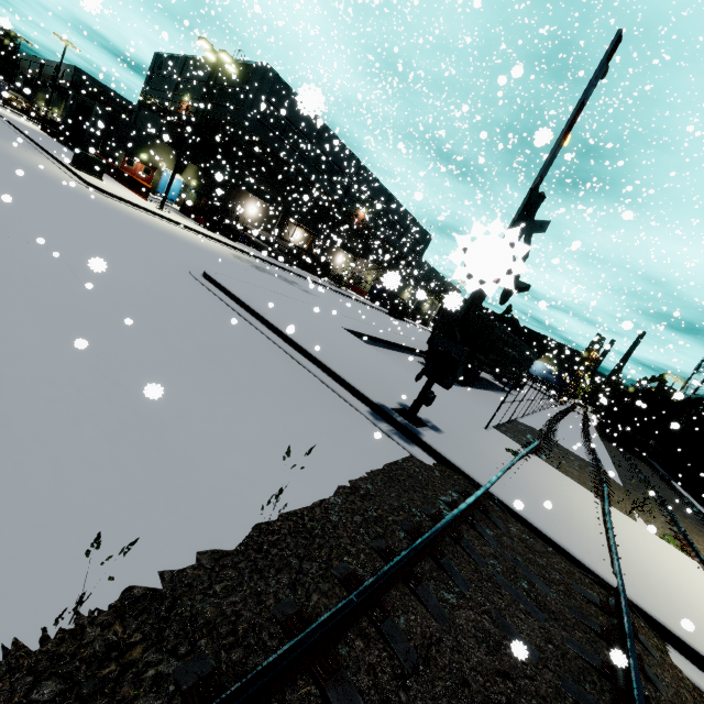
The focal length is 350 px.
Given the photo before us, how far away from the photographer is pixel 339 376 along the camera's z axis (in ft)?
26.8

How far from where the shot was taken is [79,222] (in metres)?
10.6

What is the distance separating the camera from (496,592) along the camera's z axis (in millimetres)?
3898

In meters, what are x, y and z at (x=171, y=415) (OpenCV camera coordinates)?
(-2.13, 0.74, 4.14)

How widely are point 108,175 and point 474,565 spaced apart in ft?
117

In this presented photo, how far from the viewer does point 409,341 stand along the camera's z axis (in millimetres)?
23844

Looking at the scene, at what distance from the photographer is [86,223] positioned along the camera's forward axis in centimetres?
1084

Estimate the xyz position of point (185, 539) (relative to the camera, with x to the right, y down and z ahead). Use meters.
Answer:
(-1.32, 1.48, 2.78)

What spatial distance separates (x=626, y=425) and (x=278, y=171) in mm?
37651

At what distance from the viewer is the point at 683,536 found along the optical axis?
32.4 feet

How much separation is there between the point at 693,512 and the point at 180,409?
21399 mm

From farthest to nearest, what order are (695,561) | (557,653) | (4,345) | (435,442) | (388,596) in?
1. (695,561)
2. (435,442)
3. (4,345)
4. (557,653)
5. (388,596)

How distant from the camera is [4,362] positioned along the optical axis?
11.8 feet

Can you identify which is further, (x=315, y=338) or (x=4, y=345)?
(x=315, y=338)

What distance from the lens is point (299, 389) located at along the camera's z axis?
6855mm

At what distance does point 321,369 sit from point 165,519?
18.9ft

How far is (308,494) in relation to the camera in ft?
13.2

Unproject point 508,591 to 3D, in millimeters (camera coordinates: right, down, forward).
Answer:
(1790, 2732, 4020)

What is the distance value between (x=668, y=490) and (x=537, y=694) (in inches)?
861

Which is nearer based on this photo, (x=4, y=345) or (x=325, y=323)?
(x=4, y=345)

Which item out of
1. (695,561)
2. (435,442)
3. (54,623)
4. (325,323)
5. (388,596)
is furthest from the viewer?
(325,323)

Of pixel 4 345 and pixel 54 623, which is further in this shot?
pixel 4 345

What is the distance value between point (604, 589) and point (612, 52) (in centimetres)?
834
